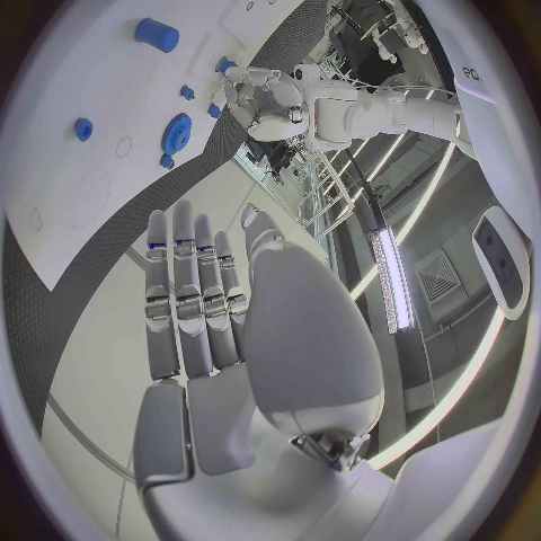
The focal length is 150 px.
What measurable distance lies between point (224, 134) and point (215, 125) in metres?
0.116

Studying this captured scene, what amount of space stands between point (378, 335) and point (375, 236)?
2178 millimetres

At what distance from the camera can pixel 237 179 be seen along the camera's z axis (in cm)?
136.8

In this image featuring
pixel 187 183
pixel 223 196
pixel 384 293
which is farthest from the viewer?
pixel 223 196

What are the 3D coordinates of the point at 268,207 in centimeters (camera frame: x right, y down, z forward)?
(3.2, -49.1, 144.0)

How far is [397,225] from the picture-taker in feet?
7.774

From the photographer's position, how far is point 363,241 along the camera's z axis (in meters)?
2.568

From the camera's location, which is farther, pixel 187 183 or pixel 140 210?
pixel 187 183

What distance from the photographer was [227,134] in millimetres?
432

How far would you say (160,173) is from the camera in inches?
9.19

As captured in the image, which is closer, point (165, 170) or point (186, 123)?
point (186, 123)

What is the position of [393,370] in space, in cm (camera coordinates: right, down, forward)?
(200.2, 124.4, 168.5)

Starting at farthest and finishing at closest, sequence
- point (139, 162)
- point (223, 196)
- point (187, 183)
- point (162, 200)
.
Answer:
1. point (223, 196)
2. point (187, 183)
3. point (162, 200)
4. point (139, 162)

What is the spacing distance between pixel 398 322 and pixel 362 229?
2729 millimetres

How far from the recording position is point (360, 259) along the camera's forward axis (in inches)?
101.03

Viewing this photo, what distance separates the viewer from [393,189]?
8.516ft

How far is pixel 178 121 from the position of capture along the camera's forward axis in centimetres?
17.0

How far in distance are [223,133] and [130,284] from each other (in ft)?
3.017

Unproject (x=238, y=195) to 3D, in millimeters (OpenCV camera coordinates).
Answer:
(-278, -618, 1477)

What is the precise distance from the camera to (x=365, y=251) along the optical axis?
2.474 meters

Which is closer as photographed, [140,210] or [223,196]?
[140,210]

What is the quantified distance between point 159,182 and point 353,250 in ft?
10.536

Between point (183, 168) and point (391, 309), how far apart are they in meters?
0.836
